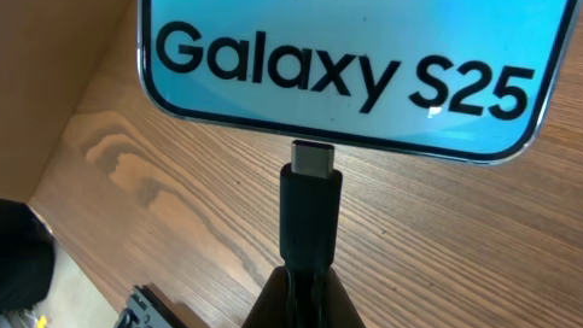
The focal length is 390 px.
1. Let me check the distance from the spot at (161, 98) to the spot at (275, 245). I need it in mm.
Approx. 395 millimetres.
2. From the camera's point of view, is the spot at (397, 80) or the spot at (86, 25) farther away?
The spot at (86, 25).
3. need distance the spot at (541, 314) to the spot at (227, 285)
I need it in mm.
Approx. 318 millimetres.
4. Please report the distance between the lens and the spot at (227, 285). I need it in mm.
Approx. 470 millimetres.
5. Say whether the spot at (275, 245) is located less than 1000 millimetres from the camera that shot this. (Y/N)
Y.
